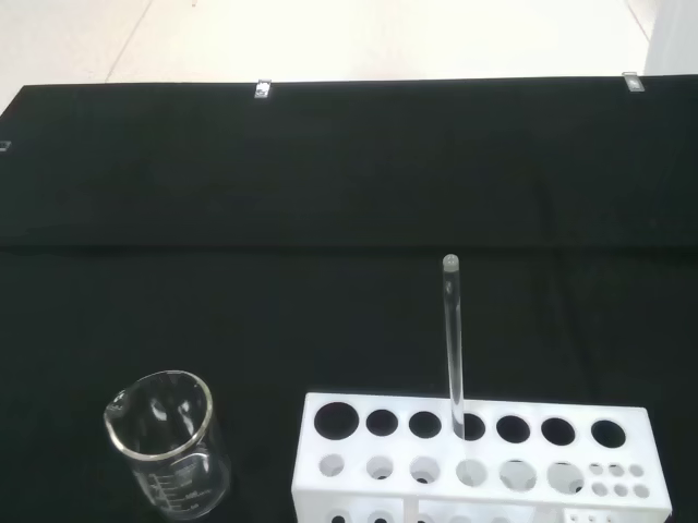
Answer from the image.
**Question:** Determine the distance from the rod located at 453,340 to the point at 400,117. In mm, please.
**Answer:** 547 millimetres

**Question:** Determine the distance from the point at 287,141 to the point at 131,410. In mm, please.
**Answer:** 452 millimetres

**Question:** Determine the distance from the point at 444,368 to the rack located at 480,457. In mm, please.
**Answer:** 158 millimetres

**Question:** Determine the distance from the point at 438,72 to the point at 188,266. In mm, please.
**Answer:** 1778 millimetres

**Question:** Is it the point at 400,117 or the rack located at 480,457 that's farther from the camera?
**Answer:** The point at 400,117

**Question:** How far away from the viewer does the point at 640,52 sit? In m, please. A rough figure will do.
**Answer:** 2.30 metres

